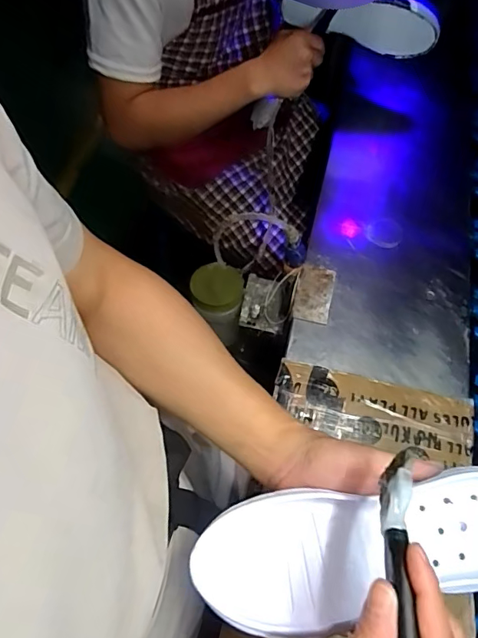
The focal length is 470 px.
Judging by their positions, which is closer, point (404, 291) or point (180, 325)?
point (180, 325)

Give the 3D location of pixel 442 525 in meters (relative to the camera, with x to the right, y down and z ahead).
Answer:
(0.158, 0.159, 0.350)

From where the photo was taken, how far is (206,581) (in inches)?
12.91

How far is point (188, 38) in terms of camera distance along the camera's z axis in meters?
0.745

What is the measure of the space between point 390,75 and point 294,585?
0.759 meters

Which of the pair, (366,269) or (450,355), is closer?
(450,355)

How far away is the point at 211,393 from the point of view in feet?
1.362

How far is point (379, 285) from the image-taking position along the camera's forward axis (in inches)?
25.88

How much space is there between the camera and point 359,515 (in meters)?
0.358

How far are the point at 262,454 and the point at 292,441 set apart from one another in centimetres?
2.7

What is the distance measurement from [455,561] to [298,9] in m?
0.738

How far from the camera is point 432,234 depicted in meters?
0.739

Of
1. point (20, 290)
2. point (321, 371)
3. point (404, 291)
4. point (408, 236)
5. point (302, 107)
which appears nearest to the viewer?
point (20, 290)

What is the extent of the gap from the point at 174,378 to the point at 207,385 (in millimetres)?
29

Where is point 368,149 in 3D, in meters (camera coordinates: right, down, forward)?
(0.229, -0.297, 0.798)

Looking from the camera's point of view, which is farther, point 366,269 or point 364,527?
point 366,269

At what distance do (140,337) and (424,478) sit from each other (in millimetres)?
260

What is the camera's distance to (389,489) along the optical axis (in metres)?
0.300

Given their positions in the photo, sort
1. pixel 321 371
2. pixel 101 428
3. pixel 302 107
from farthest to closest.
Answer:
1. pixel 302 107
2. pixel 321 371
3. pixel 101 428

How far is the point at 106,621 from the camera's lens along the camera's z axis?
10.26 inches

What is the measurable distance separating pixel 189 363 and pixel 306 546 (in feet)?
0.571

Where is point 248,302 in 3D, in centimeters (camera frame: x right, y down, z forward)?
(1.9, -2.5, 69.0)

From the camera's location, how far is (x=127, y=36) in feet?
2.144
